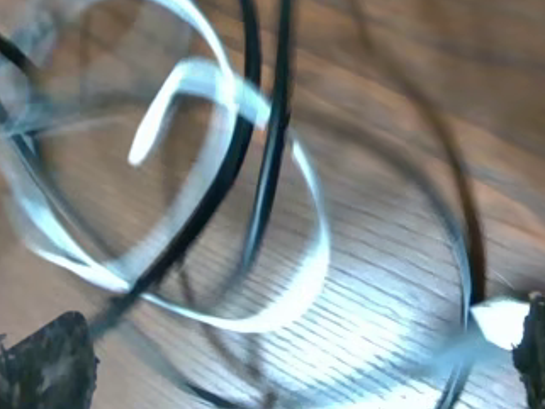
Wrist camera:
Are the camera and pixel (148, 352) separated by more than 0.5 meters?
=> no
